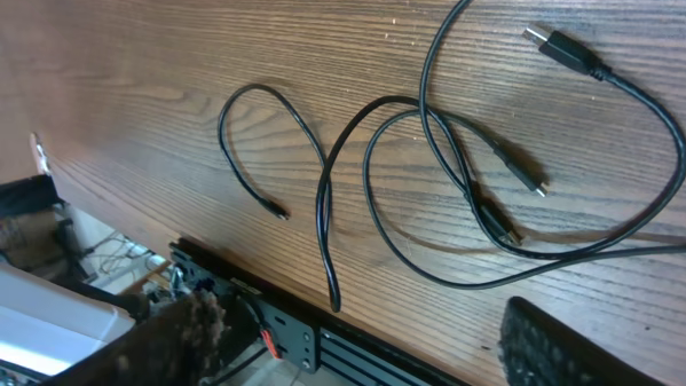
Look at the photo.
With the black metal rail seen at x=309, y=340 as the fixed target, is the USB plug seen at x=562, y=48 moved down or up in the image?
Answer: down
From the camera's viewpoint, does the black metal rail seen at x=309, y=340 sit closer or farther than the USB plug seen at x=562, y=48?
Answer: farther
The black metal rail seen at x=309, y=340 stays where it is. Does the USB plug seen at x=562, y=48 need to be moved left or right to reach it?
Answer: left
